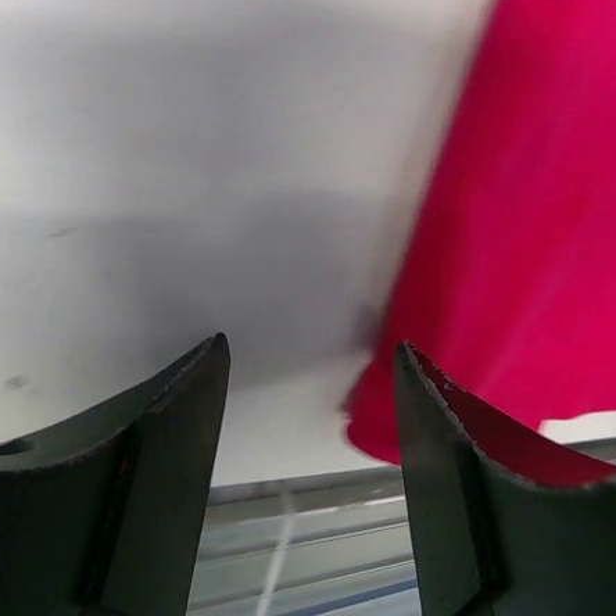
the red cloth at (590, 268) horizontal side vs hand	right
tool tip to the red cloth along axis	5cm
